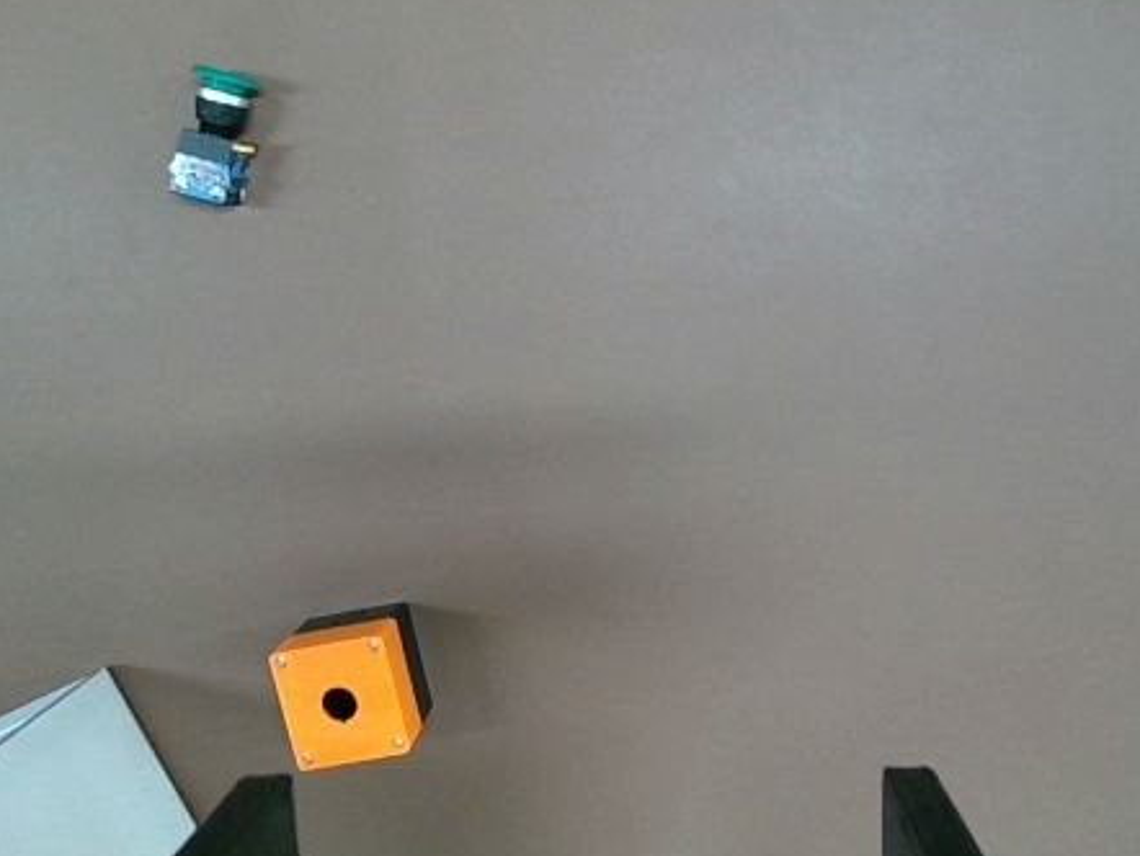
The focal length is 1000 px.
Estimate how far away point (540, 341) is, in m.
0.636
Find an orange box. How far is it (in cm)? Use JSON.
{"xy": [352, 687], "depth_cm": 60.2}
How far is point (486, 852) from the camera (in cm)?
69.6
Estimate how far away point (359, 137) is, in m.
0.617
